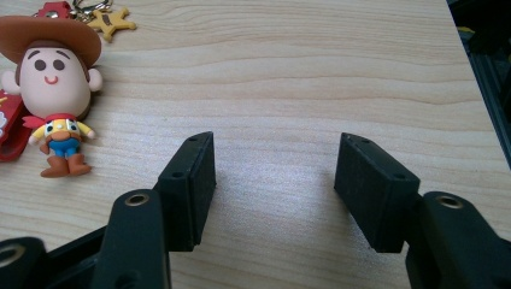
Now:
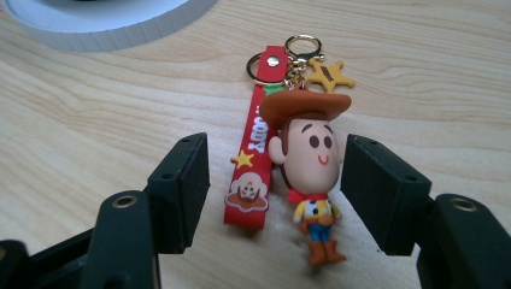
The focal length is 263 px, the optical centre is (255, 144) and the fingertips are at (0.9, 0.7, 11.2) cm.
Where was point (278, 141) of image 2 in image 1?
[10, 74]
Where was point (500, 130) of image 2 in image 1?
[259, 42]
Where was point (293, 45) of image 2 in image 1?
[83, 2]
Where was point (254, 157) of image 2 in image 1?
[8, 99]
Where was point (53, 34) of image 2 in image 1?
out of view
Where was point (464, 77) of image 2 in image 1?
[238, 7]
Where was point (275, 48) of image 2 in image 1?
[54, 4]
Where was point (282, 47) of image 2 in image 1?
[62, 2]
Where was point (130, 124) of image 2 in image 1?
out of view
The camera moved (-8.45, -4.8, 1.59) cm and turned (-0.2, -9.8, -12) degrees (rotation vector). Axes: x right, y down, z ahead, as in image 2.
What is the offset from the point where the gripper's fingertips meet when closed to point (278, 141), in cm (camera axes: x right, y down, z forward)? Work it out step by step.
In image 1: (10, 74)
Lens distortion: small
With the camera's turn undone = (10, 74) rotated by (0.2, 9.8, 12) degrees = (99, 42)
Parallax in x = 99 − 278 = -179 px
Pixels from centre = 99 − 255 = -156 px
Depth = (focal length × move right − pixels from centre × move ahead) / parallax = (263 × (-8.45) − (-156) × 1.59) / (-179) = (-2222.35 − (-248.04)) / (-179) = -1974.31 / (-179) = 11.0 cm
Right of the camera = (x − centre x) × depth / focal length = (278 − 255) × 11.0 / 263 = 1.0 cm
Down from the camera = (y − centre y) × depth / focal length = (141 − 144) × 11.0 / 263 = -0.1 cm
From the fingertips = (right, down, depth) − fingertips = (1.0, -0.1, 11.0) − (0.9, 0.7, 11.2) = (0.1, -0.8, -0.2) cm
If I closed now, would that point be between the fingertips? yes
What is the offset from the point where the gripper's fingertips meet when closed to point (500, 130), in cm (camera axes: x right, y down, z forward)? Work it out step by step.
In image 1: (259, 42)
Lens distortion: small
With the camera's turn undone = (259, 42) rotated by (0.2, 9.8, 12) degrees = (326, 46)
Parallax in x = 326 − 500 = -174 px
Pixels from centre = 326 − 255 = 71 px
Depth = (focal length × move right − pixels from centre × move ahead) / parallax = (263 × (-8.45) − 71 × 1.59) / (-174) = (-2222.35 − 112.89) / (-174) = -2335.24 / (-174) = 13.4 cm
Right of the camera = (x − centre x) × depth / focal length = (500 − 255) × 13.4 / 263 = 12.5 cm
Down from the camera = (y − centre y) × depth / focal length = (130 − 144) × 13.4 / 263 = -0.7 cm
From the fingertips = (right, down, depth) − fingertips = (12.5, -0.7, 13.4) − (0.9, 0.7, 11.2) = (11.6, -1.4, 2.2) cm
If I closed now, would that point be between the fingertips? no
